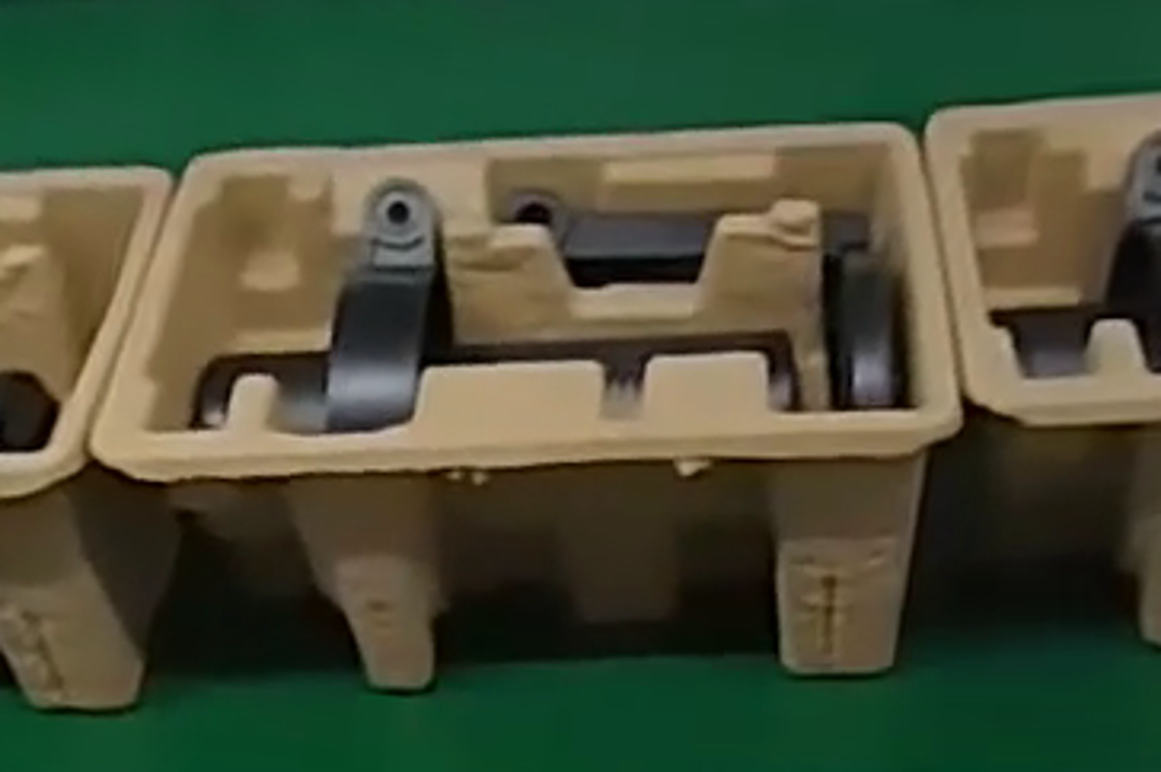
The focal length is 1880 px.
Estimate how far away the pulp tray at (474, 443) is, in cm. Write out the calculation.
Endpoints: (92, 426), (962, 393)
Real size: about 26.0 cm
Apparent size = sqrt((962 - 92)^2 + (426 - 393)^2) = 871 px
Distance from the camera = focal length * real size / apparent size = 1880 * 26.0 / 871 = 56.1 cm
